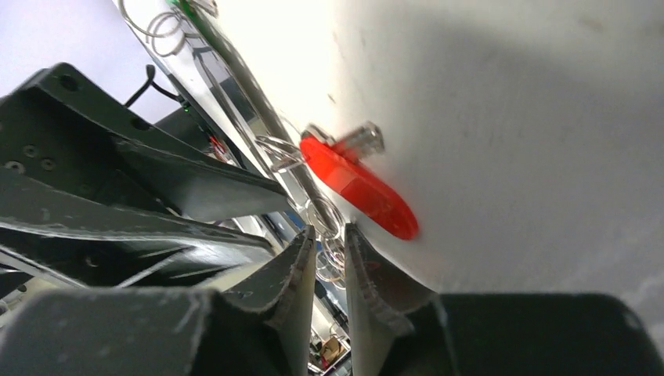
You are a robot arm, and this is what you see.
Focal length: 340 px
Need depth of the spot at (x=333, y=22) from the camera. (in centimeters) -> 6.1 cm
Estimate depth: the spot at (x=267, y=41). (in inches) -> 3.6 in
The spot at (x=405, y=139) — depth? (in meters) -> 0.066 m
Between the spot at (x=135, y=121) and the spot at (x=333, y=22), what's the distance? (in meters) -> 0.145 m
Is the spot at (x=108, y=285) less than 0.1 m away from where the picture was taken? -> No
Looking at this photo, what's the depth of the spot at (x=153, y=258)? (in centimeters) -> 16.1 cm
